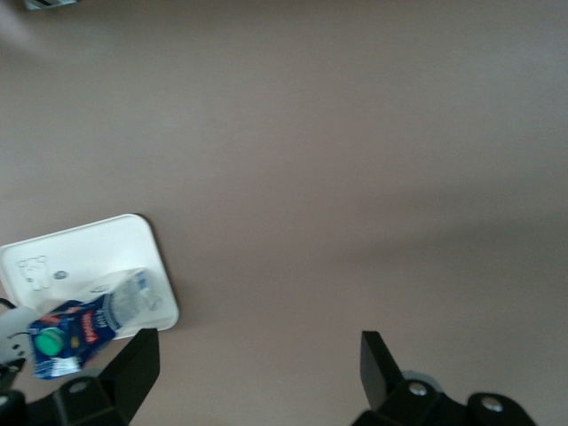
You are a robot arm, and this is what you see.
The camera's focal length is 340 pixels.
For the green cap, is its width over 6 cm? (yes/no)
No
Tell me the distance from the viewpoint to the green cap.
43 cm
